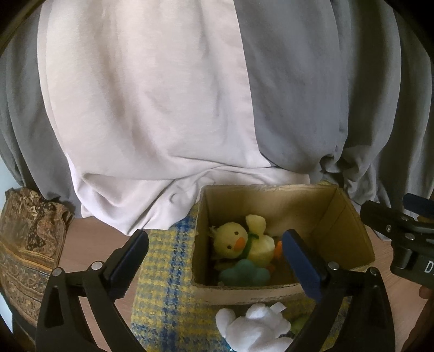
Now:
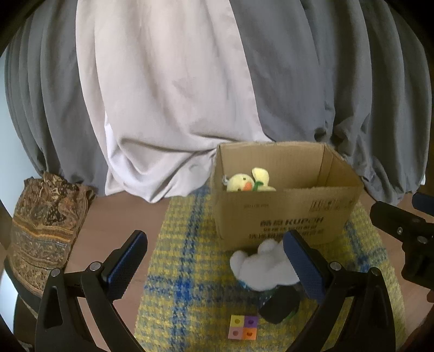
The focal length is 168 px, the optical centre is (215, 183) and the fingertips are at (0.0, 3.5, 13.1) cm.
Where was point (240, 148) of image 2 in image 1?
[231, 192]
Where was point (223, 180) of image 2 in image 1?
[210, 230]
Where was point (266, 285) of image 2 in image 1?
out of view
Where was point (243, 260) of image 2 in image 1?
[230, 324]
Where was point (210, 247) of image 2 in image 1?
[194, 299]
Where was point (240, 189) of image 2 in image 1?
[230, 247]
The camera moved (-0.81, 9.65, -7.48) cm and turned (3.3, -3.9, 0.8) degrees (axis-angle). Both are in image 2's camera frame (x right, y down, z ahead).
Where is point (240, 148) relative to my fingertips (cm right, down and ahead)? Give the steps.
Match in image 1: (231, 192)
Lens distortion: small
Without the rotation = (231, 192) rotated by (-3.3, 3.9, -0.8) degrees = (243, 202)
Parallax in y = 202 - 148 = 54 px
Pixels from centre = 202 - 183 = 19 px
Depth = (focal length × move down - pixels from centre × move ahead) / parallax = (168 × 9.65 - 19 × (-7.48)) / 54 = (1621.2 - (-142.12)) / 54 = 1763.32 / 54 = 32.7 cm
Right of the camera ≈ 5.0 cm
Down from the camera ≈ -7.1 cm
From the fingertips = (right, down, depth) - fingertips = (5.0, -7.1, 32.7) - (0.0, 3.5, 13.1) = (5.0, -10.6, 19.6) cm
Is that point where the fingertips would close? no
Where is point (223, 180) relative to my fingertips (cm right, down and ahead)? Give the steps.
Match in image 1: (210, 230)
Lens distortion: small
Without the rotation = (210, 230) rotated by (-3.3, 3.9, -0.8) degrees = (222, 241)
Parallax in y = 241 - 180 = 61 px
Pixels from centre = 241 - 183 = 58 px
Depth = (focal length × move down - pixels from centre × move ahead) / parallax = (168 × 9.65 - 58 × (-7.48)) / 61 = (1621.2 - (-433.84)) / 61 = 2055.04 / 61 = 33.7 cm
Right of the camera = (x - centre x) × depth / focal length = (223 - 215) × 33.7 / 168 = 1.6 cm
Down from the camera = (y - centre y) × depth / focal length = (180 - 183) × 33.7 / 168 = -0.6 cm
From the fingertips = (right, down, depth) - fingertips = (1.6, -0.6, 33.7) - (0.0, 3.5, 13.1) = (1.6, -4.1, 20.6) cm
Is that point where the fingertips would close? no
